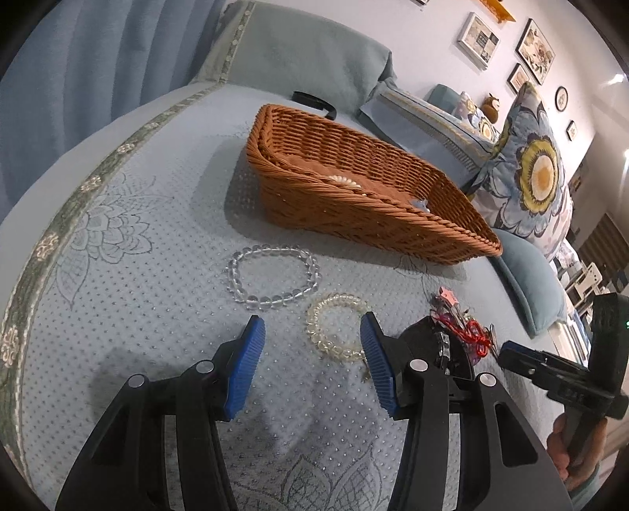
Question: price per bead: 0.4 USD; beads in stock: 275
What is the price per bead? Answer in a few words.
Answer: 0.4 USD

Question: For this image, determine the depth of pixel (401, 397). Report lengths in inches.
Answer: 2.4

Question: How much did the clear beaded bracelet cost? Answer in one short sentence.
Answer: I can't tell its cost from the photo.

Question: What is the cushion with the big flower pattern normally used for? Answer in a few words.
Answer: Decoration and comfortable support

Question: Determine the distance from the brown wicker basket at (366, 204) to pixel (155, 225). Report lengths in inches.
Answer: 6.0

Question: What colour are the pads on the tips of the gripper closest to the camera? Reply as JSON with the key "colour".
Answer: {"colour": "blue"}

Question: Along the viewing direction, how far away is the brown wicker basket at (366, 204), in inches?
Answer: 5.9

